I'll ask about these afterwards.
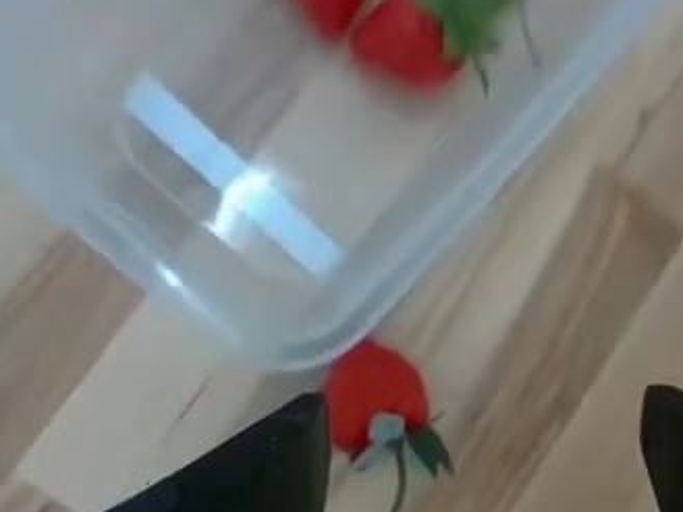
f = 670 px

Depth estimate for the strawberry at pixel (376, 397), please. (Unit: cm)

18.7 cm

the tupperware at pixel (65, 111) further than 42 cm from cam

no

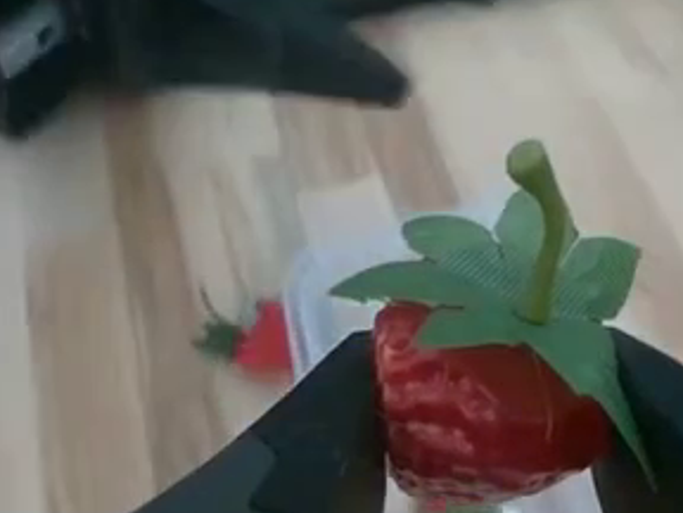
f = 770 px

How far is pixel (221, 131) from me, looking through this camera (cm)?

39.4 cm

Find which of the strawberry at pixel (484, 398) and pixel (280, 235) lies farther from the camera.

pixel (280, 235)

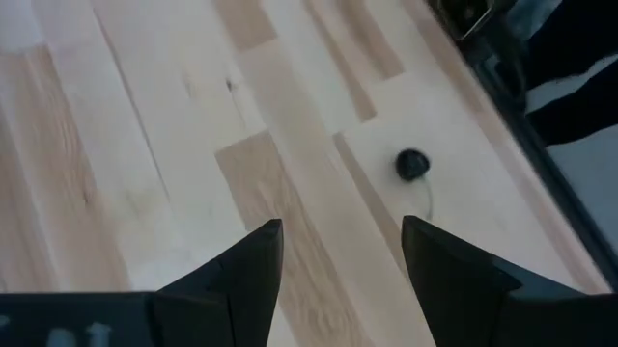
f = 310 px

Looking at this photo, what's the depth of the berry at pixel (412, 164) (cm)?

24.5 cm

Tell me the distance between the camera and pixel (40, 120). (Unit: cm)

24.3 cm

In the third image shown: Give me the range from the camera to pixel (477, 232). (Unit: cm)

24.6 cm

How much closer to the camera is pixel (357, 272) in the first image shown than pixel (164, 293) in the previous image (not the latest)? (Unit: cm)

14.3 cm

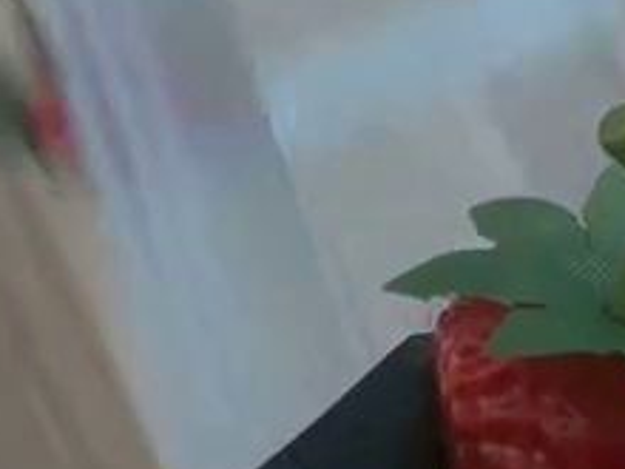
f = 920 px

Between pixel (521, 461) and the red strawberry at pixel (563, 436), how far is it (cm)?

0.5 cm

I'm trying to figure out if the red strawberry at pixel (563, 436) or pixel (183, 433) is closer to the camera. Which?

the red strawberry at pixel (563, 436)

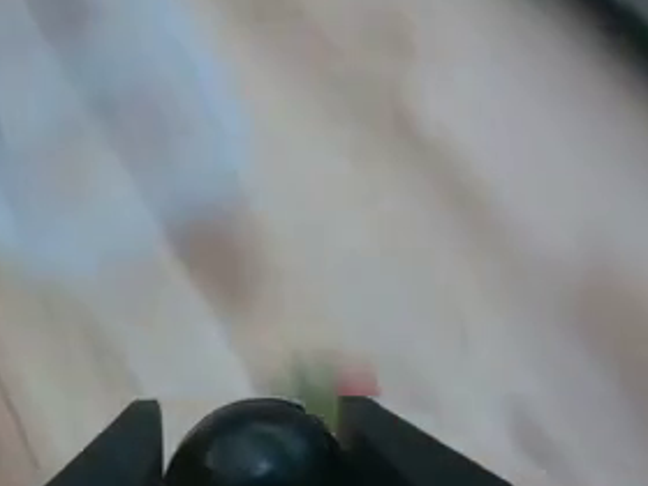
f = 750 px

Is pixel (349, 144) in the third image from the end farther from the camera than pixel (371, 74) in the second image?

yes

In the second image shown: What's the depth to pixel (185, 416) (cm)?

33.0 cm

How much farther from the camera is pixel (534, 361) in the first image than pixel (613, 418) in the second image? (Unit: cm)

12.9 cm

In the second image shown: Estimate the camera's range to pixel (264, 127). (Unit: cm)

39.5 cm

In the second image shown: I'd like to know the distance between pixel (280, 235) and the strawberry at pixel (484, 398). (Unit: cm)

28.5 cm

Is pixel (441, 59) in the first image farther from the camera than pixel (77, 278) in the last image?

no

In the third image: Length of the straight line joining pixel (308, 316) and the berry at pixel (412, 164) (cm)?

13.9 cm

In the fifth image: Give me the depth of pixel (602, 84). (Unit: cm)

38.6 cm

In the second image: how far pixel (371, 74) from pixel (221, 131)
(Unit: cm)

19.3 cm

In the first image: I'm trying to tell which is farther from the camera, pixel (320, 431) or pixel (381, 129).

pixel (381, 129)

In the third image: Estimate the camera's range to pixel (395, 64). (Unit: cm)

27.7 cm

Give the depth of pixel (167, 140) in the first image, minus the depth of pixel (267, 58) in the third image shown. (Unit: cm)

-5.3 cm

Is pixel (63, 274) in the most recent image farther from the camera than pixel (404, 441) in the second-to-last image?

yes

